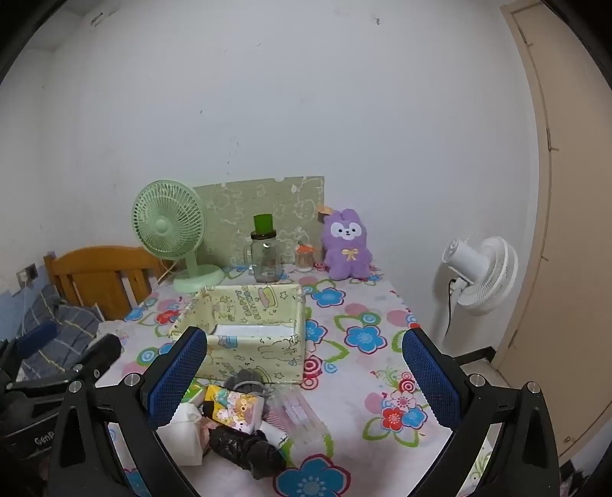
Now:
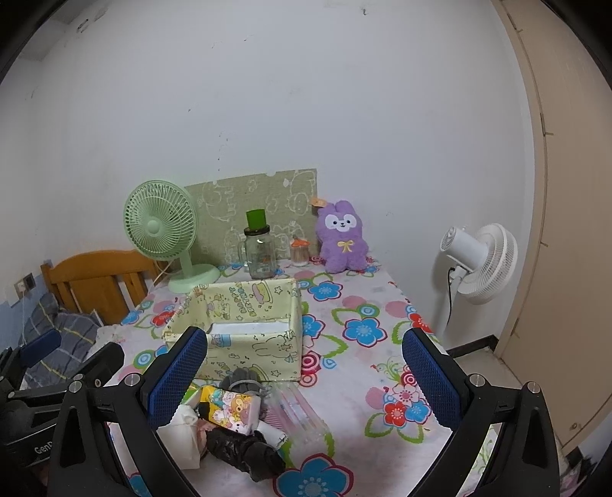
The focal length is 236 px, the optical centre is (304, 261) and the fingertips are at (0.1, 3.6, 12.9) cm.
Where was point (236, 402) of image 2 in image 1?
[241, 402]
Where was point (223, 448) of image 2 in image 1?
[226, 446]
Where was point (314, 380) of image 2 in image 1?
[316, 383]
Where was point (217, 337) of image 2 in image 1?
[224, 338]
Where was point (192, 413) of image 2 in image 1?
[196, 411]
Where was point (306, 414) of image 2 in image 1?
[308, 416]
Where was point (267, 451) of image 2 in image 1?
[270, 449]
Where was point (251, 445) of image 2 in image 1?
[254, 444]
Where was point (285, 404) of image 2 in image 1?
[287, 405]
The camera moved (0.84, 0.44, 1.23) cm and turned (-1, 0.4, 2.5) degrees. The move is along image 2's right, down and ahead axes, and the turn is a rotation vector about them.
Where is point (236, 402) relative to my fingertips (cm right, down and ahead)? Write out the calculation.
Match in image 1: (241, 402)
Lens distortion: too large to triangulate
Depth ≈ 22.7 cm
Right of the camera ≈ -7.7 cm
Down from the camera ≈ 16.0 cm
Offset = (right, down, depth) - fingertips = (-7.7, 16.0, 22.7) - (0.1, 3.6, 12.9) = (-7.8, 12.4, 9.8) cm
Between the fingers? no
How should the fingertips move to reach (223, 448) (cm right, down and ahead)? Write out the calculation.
Match in image 1: (226, 446)
Lens distortion: too large to triangulate
Depth ≈ 19.2 cm
Right of the camera ≈ -9.1 cm
Down from the camera ≈ 21.0 cm
Offset = (right, down, depth) - fingertips = (-9.1, 21.0, 19.2) - (0.1, 3.6, 12.9) = (-9.2, 17.4, 6.3) cm
Between the fingers? no
